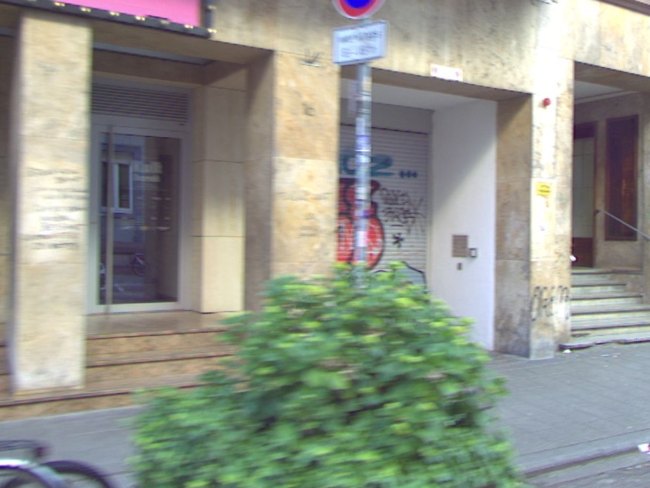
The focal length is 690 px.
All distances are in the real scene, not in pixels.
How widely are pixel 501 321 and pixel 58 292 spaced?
5.13m

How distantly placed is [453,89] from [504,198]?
1414mm

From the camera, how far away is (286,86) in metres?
6.24

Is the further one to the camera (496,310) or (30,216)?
(496,310)

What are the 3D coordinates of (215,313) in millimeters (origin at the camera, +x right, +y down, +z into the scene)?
(-1237, 745, 7795)

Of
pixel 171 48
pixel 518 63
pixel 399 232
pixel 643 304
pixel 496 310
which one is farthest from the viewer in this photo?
pixel 643 304

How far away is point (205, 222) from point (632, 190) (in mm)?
6640

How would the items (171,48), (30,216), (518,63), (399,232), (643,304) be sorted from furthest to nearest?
1. (643,304)
2. (399,232)
3. (518,63)
4. (171,48)
5. (30,216)

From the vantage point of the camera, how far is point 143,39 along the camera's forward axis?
236 inches

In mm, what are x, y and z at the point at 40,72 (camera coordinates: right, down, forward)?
(-2150, -1246, 5123)

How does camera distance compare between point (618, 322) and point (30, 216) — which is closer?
point (30, 216)

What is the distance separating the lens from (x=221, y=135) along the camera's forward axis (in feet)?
25.5

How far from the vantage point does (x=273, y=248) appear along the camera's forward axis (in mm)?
6178

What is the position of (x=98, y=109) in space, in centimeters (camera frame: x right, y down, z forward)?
(-245, -140, 736)

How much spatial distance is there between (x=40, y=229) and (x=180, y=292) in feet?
9.38

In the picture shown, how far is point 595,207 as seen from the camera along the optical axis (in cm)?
1106

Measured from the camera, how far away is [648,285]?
1019 cm

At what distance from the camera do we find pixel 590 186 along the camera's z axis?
36.4 feet

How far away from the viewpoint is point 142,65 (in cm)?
725

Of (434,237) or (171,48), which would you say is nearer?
(171,48)

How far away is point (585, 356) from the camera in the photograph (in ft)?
26.0

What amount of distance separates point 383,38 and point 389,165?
482 cm

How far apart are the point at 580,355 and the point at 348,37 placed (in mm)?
5167
